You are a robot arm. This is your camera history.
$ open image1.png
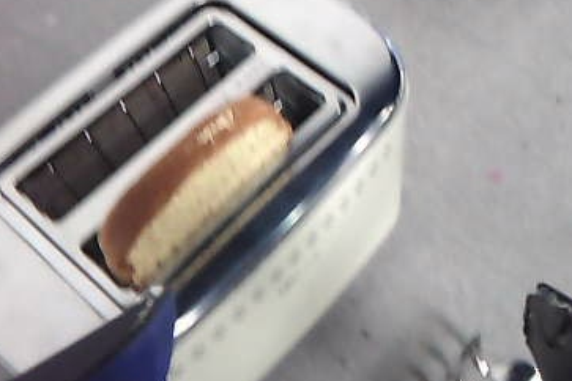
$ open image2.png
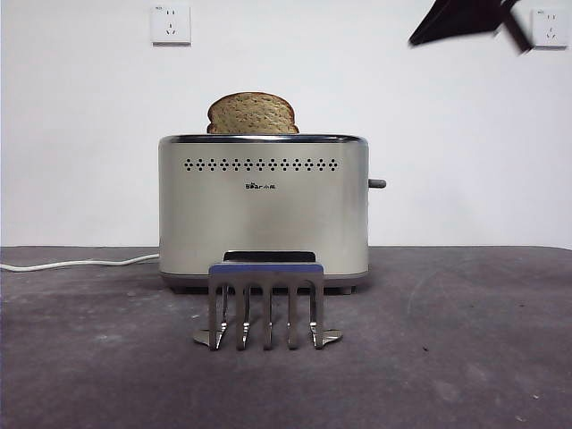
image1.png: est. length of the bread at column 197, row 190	4.3 in.
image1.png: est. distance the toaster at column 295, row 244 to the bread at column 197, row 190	2.4 in.
